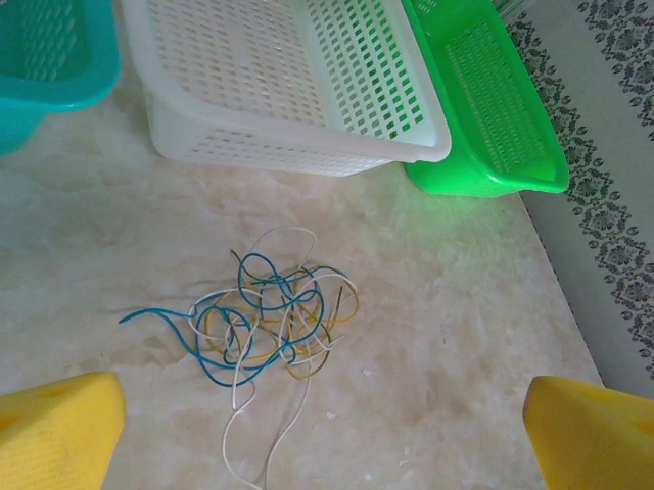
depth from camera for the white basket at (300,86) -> 16.4in
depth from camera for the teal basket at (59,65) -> 8.1in
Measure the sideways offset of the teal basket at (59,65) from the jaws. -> Left 5.4in
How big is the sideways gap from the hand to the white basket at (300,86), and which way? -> Left 0.9in
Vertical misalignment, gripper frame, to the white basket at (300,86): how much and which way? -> Up 1.6in
